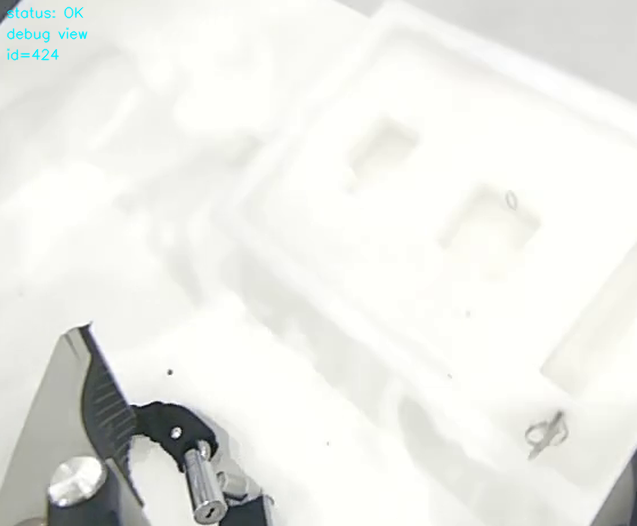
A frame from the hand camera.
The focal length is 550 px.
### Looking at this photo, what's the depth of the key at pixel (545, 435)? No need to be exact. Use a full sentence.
The camera depth at the key at pixel (545, 435) is 256 mm.

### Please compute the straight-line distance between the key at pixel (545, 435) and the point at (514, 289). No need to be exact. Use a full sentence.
Going straight from the key at pixel (545, 435) to the point at (514, 289) covers 82 mm.

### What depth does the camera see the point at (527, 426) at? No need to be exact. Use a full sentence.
The depth of the point at (527, 426) is 261 mm.

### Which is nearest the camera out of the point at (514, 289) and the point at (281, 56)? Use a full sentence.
Of the point at (514, 289) and the point at (281, 56), nearest the camera position is the point at (514, 289).

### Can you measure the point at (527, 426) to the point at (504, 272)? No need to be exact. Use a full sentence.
The point at (527, 426) and the point at (504, 272) sit about 88 mm from each other.

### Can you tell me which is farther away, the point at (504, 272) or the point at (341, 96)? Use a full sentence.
Between the point at (504, 272) and the point at (341, 96), the object deeper in the scene is the point at (341, 96).

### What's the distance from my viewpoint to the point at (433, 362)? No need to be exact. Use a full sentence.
The estimated depth of the point at (433, 362) from the camera is 292 mm.

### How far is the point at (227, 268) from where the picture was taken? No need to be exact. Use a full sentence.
The camera's distance to the point at (227, 268) comes out to 416 mm.

